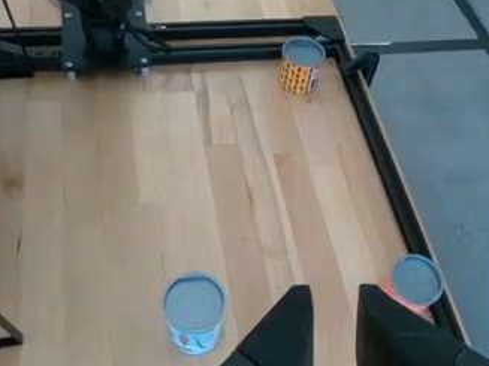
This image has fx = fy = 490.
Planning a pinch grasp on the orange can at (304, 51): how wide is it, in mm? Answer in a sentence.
I'd say 56 mm.
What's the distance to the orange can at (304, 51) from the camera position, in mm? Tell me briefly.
Looks like 735 mm.
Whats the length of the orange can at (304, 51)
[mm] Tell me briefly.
Around 83 mm, longest side.
